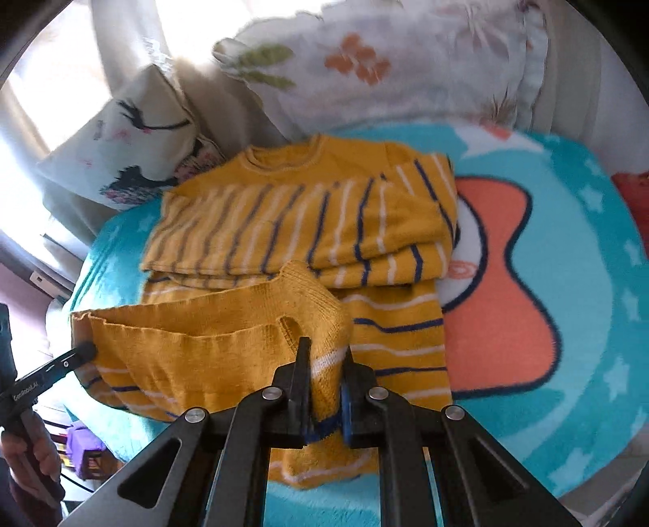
Question: How much more distant from the viewpoint is the point at [140, 235] than the point at [296, 243]?
Answer: ~16.1 centimetres

Question: How much more distant from the viewpoint is the point at [170, 203] than the point at [417, 196]?
Answer: ~11.7 centimetres

Question: More than 40 centimetres between the camera and the point at [344, 210]?
Answer: no

Question: Estimate the camera's range to the point at [286, 239].
Answer: ~22.8 centimetres

Question: What's the camera depth reading for the point at [286, 76]?
Answer: ~24.9 centimetres

